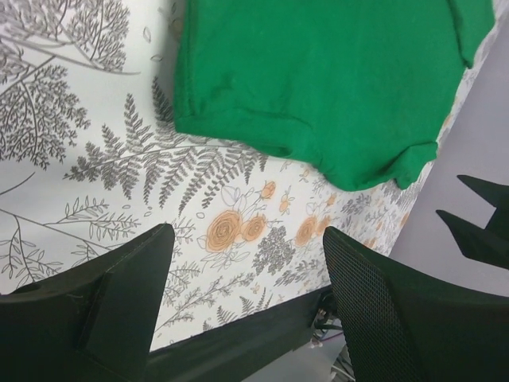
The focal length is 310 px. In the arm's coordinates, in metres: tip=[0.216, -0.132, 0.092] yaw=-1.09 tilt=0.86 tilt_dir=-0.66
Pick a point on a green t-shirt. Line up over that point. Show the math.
Green t-shirt: pixel (342, 87)
Going straight down, the gripper lands at: (155, 175)
Offset right in the picture ≈ 0.191 m
Offset up in the picture ≈ 0.026 m
Picture right, in the arm's axes = (cos(yaw), sin(yaw)) = (cos(-1.09), sin(-1.09)) = (0.462, -0.887)
Picture up, in the arm's axes = (-sin(yaw), cos(yaw)) = (0.887, 0.462)
Move = offset right × picture right + offset up × picture up = 0.191 × (0.462, -0.887) + 0.026 × (0.887, 0.462) = (0.111, -0.157) m
New position = tip + move = (0.216, -0.132) + (0.111, -0.157) = (0.327, -0.289) m
Length of the move = √(0.111² + (-0.157)²) = 0.192 m
Lined up already (within 0.02 m)? 0.192 ≥ 0.02, so no
